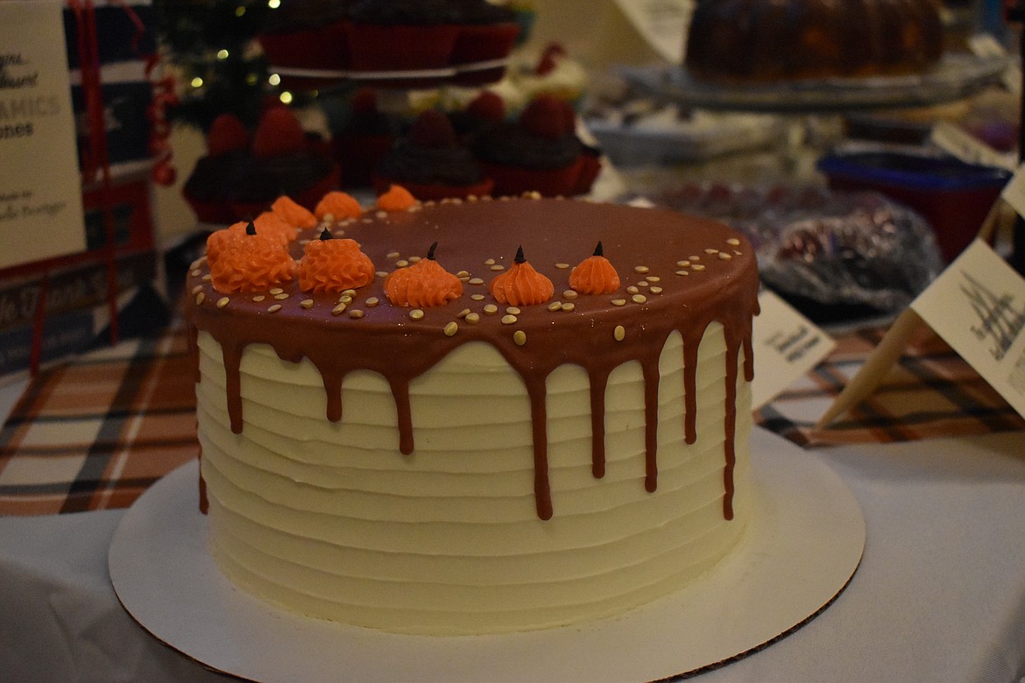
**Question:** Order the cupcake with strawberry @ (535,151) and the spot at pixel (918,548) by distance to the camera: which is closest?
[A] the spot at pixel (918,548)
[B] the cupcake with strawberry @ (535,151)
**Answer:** A

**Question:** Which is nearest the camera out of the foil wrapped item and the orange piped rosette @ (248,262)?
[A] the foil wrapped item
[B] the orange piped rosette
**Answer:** B

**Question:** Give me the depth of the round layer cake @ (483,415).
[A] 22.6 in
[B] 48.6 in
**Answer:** A

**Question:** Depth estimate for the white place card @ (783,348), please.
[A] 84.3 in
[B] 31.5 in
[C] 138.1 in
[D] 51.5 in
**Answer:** B

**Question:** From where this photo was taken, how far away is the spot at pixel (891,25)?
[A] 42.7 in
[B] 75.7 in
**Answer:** A

